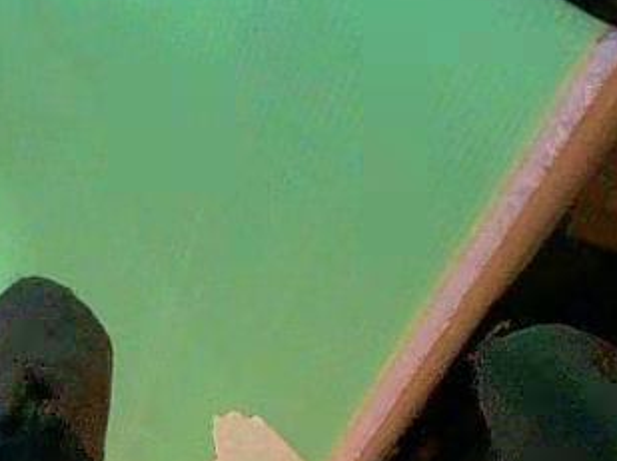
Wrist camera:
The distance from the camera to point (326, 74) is 0.225 m.
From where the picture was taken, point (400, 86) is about 0.217 m away.
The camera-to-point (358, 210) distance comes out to 0.236 m.
